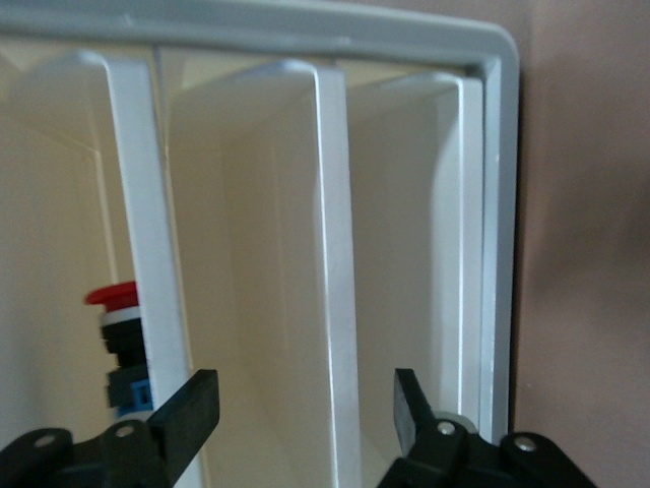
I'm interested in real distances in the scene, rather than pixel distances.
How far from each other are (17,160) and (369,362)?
255 mm

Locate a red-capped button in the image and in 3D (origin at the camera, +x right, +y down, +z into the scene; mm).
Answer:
[115, 341], at (-95, 41, 174)

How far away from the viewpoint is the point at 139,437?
10.7cm

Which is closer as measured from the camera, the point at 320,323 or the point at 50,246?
the point at 320,323

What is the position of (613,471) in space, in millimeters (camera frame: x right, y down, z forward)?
(111, 86, 152)

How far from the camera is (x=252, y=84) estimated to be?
0.162 m

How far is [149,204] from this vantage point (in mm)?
128

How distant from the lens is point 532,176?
17.5 centimetres

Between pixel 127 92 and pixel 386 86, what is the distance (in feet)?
0.356

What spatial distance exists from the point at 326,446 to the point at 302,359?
0.043 metres

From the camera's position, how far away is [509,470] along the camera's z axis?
0.097m

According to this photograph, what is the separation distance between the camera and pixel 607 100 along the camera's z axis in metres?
0.142

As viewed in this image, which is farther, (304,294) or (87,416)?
(87,416)

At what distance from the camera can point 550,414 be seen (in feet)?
0.577

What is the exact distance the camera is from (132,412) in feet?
0.559

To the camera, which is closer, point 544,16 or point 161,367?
point 161,367

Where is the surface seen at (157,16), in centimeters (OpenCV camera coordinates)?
(-5.1, -7.0, 11.8)

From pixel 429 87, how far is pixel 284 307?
0.136m
